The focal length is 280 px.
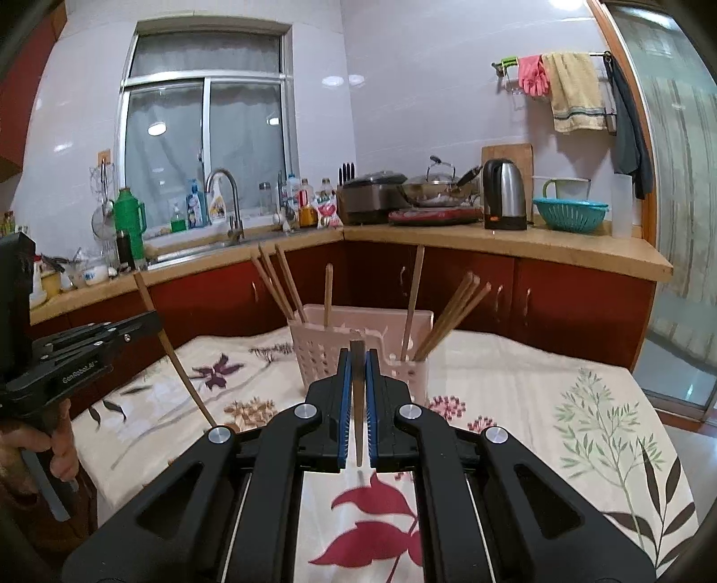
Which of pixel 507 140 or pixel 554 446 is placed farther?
pixel 507 140

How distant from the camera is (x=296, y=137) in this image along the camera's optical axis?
1.491 m

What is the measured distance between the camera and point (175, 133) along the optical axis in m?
1.203

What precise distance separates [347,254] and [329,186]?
51.2 cm

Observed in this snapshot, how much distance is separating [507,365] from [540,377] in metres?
0.075

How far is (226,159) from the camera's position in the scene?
56.48 inches

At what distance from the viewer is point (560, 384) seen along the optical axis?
0.352m

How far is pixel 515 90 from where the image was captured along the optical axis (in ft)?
2.751

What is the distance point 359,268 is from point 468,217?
48.4 cm

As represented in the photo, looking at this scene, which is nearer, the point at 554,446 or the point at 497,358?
the point at 554,446

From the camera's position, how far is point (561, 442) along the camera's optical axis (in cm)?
24.6

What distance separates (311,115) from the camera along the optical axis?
1.507m

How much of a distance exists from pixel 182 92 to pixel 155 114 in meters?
0.221

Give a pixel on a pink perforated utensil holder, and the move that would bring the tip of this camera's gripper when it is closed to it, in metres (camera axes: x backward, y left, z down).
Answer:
(314,354), offset (-0.232, 0.061, 0.051)

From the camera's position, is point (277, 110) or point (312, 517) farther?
point (277, 110)

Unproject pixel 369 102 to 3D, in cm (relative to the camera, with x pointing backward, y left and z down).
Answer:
(-152.8, -6.8, -123.5)

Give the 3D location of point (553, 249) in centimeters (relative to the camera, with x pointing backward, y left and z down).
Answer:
(-51.3, -44.2, -9.1)

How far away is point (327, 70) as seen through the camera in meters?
1.488
